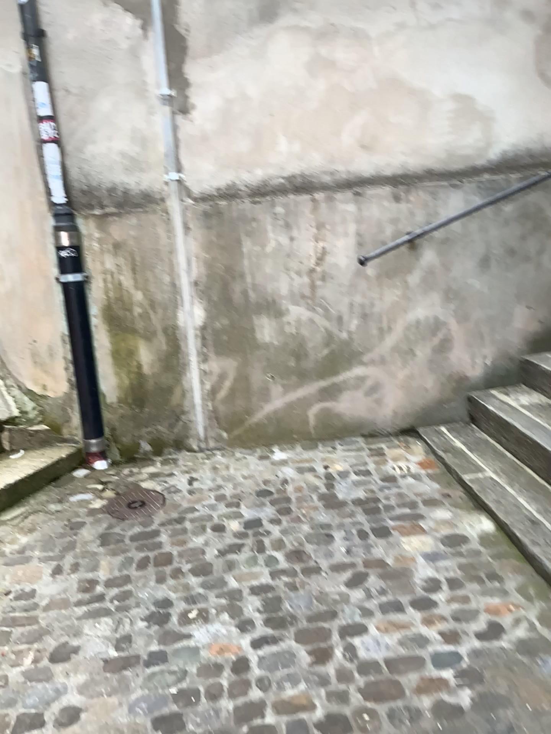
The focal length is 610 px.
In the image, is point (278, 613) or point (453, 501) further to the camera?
point (453, 501)

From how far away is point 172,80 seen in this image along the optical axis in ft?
9.77

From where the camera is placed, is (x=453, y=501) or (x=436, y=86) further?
(x=436, y=86)

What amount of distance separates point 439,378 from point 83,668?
87.5 inches

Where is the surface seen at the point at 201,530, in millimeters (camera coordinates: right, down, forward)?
(-297, 694, 2473)

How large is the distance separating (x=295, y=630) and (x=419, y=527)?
72 cm

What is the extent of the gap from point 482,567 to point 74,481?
1.90 metres

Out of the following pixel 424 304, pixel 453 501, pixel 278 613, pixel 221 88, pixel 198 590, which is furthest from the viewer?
pixel 424 304

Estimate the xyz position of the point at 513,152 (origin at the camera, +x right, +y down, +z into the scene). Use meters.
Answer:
(1.23, -1.07, 3.15)

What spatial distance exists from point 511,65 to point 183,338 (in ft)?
7.10

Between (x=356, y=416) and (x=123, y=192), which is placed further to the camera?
(x=356, y=416)

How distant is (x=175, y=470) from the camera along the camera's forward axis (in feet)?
9.94

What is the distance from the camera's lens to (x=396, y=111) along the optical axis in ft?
10.2

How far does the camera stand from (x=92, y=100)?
2.99 metres

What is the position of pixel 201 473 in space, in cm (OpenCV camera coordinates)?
(-36, 56, 297)

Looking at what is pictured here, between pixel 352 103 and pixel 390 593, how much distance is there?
2311mm

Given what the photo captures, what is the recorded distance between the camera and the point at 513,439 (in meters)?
2.80

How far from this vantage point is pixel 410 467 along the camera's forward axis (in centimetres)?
287

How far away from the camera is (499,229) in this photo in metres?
3.18

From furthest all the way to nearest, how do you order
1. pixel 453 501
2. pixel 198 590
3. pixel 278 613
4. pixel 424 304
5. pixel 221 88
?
1. pixel 424 304
2. pixel 221 88
3. pixel 453 501
4. pixel 198 590
5. pixel 278 613

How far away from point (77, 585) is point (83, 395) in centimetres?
117

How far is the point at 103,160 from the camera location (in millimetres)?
3031

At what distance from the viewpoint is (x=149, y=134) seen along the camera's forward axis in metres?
3.02
